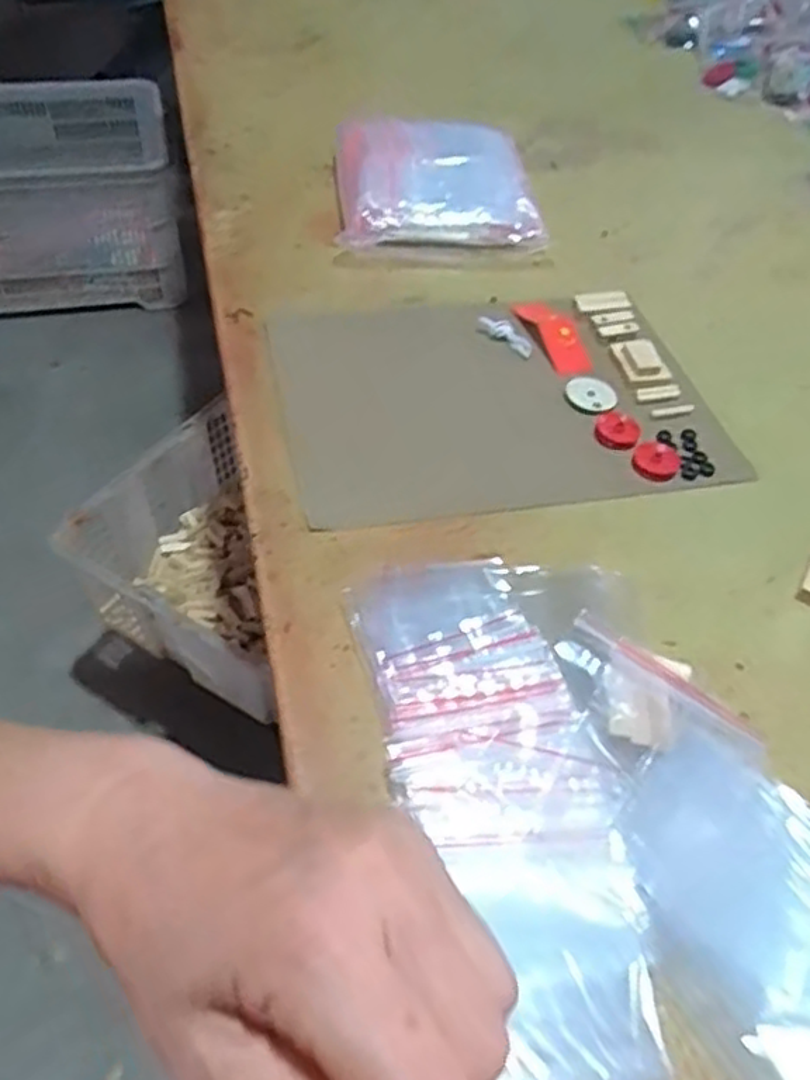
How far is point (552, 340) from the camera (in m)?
0.600
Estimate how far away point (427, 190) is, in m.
0.691
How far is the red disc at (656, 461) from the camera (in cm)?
52.2
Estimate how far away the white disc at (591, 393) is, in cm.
56.8
